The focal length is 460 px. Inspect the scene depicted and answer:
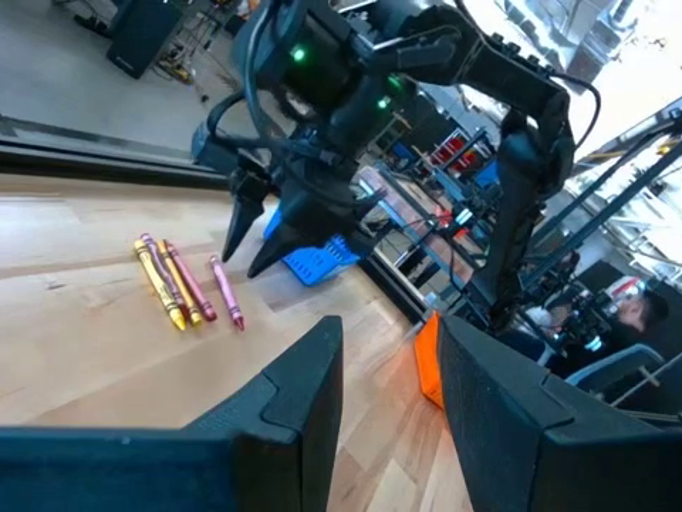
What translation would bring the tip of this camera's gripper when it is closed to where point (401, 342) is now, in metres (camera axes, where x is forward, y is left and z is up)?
(0.554, -0.074, -0.104)

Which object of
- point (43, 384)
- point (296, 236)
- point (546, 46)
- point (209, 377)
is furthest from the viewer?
point (546, 46)

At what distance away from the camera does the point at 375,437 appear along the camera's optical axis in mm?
434

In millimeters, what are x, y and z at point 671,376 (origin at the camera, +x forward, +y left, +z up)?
(3616, -2685, -975)

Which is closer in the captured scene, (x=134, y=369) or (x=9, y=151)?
(x=134, y=369)

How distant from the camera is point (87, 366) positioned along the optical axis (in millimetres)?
273

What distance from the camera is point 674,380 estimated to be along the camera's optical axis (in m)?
3.587

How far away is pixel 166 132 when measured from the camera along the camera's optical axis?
2.977 m

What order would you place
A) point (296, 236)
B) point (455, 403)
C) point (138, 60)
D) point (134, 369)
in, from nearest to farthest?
point (455, 403)
point (134, 369)
point (296, 236)
point (138, 60)

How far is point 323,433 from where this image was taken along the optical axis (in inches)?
2.84

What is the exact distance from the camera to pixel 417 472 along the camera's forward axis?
43.7 centimetres

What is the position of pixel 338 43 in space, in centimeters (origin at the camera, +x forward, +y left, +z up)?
(33.8, 0.1, 15.6)

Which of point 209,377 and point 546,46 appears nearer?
point 209,377

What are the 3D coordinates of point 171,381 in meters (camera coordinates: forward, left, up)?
(0.308, 0.113, -0.084)

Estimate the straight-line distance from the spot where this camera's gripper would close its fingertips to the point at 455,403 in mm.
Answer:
23

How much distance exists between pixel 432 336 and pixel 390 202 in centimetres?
125.9

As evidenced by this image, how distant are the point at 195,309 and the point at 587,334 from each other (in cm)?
170.4

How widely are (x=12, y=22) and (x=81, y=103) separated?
2.140 ft

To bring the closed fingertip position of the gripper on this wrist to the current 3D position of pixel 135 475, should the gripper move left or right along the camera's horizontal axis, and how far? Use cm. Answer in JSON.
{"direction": "left", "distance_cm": 2.9}

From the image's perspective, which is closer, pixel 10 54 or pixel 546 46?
pixel 10 54

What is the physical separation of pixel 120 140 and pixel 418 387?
2389 millimetres

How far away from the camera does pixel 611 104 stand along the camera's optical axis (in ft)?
13.234

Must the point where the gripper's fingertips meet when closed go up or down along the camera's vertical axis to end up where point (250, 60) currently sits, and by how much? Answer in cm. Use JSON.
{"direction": "up", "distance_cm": 15.7}

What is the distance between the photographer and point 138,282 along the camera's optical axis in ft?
1.181

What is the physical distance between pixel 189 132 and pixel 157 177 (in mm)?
3018

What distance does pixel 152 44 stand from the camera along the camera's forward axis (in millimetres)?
3196

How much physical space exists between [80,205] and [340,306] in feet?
1.063
